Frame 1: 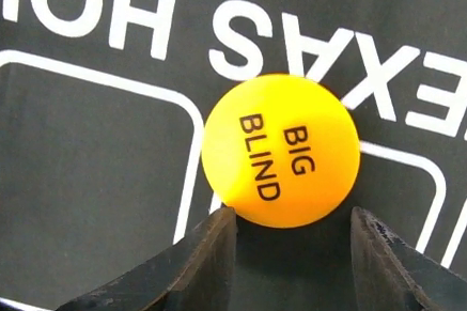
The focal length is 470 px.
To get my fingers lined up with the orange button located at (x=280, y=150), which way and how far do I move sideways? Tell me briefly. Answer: Maybe 0.3 cm to the left.
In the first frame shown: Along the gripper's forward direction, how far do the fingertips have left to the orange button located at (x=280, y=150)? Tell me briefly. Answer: About 1.3 cm along the axis.
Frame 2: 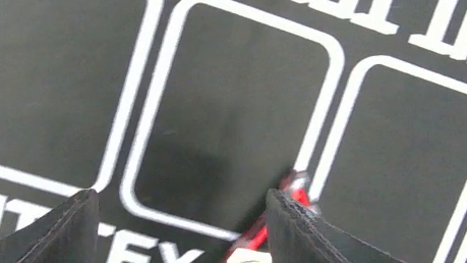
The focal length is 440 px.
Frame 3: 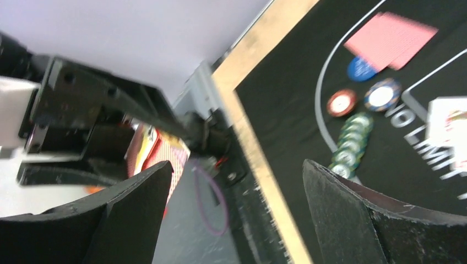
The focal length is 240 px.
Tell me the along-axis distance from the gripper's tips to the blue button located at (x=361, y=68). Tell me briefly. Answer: 26.3 cm.
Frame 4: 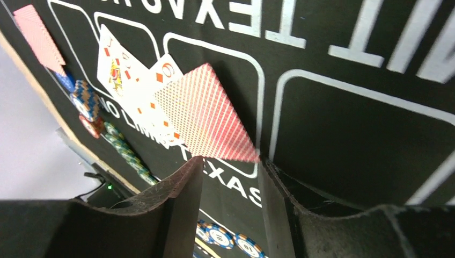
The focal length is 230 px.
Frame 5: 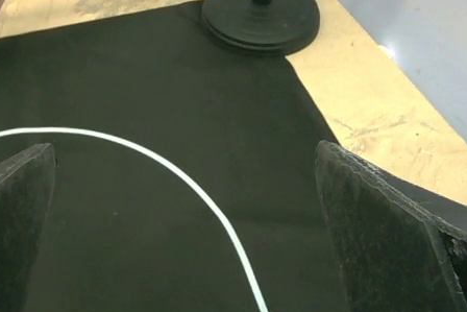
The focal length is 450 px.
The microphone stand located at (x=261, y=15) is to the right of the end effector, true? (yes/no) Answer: yes
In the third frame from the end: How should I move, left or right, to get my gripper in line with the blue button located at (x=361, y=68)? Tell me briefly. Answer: For the blue button located at (x=361, y=68), it's right.
